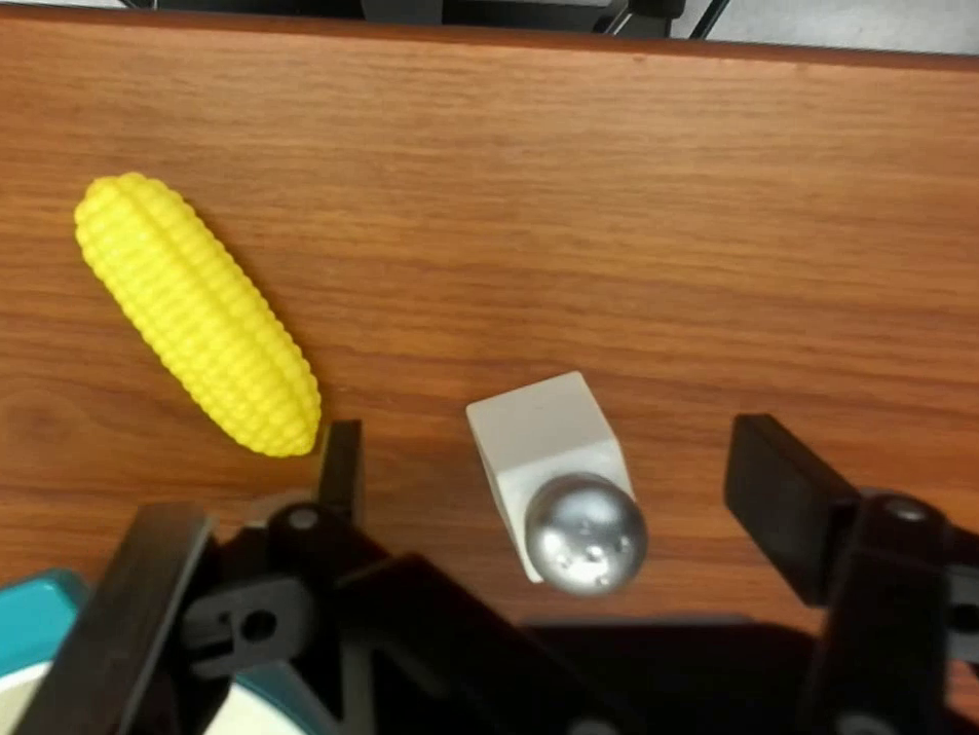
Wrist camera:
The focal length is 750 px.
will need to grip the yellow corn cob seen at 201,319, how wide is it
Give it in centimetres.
3.3 cm
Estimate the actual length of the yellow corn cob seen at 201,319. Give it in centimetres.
9.4 cm
